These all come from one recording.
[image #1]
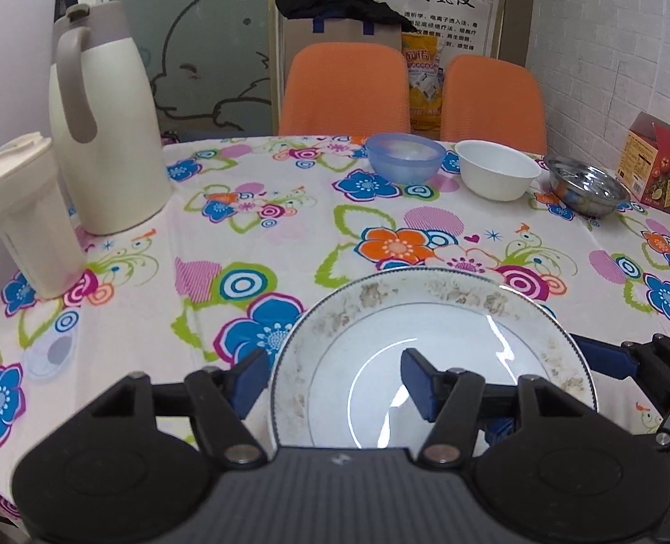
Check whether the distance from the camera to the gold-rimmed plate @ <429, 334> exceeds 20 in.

no

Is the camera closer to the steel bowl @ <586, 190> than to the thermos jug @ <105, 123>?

no

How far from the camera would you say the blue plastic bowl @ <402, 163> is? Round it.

14 in

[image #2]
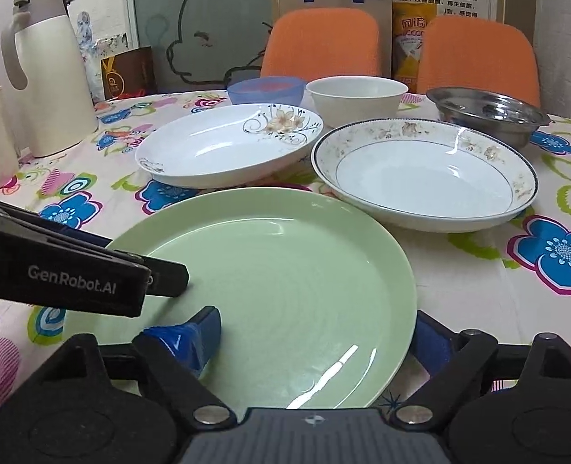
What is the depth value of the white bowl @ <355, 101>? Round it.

12 in

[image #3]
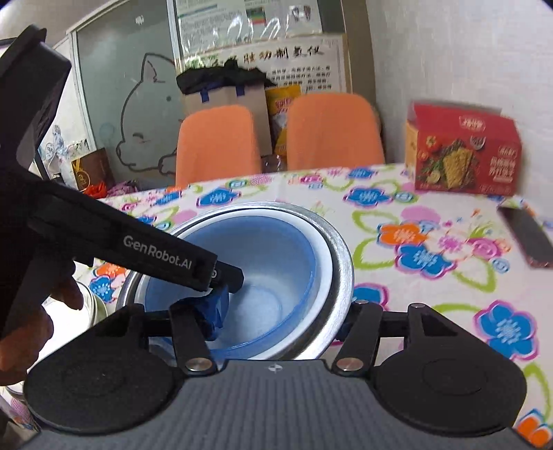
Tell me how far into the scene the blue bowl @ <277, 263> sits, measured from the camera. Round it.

6 in

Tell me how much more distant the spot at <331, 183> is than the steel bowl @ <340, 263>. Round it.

14 in

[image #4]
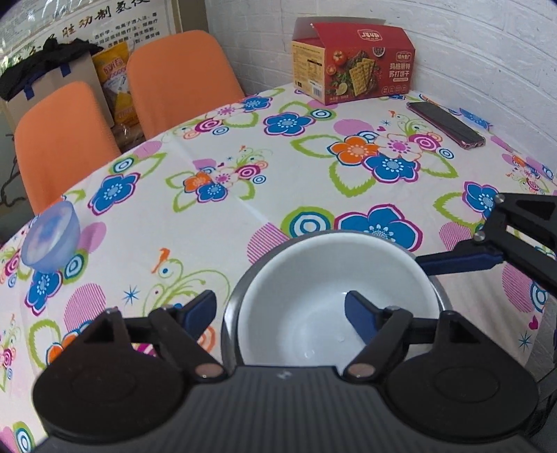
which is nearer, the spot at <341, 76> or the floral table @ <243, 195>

the floral table @ <243, 195>

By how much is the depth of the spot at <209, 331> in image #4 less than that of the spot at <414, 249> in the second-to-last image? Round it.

4 in

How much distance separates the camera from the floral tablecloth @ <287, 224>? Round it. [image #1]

13 in

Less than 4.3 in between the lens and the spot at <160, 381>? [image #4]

yes

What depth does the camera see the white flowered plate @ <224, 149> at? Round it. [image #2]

14 in

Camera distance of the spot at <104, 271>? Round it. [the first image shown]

11 in

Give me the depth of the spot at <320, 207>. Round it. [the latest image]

10 in

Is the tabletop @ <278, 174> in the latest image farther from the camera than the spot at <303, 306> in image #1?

yes

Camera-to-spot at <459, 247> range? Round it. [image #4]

5 in

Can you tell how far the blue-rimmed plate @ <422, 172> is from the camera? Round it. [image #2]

11 in

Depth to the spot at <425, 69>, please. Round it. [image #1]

43 in

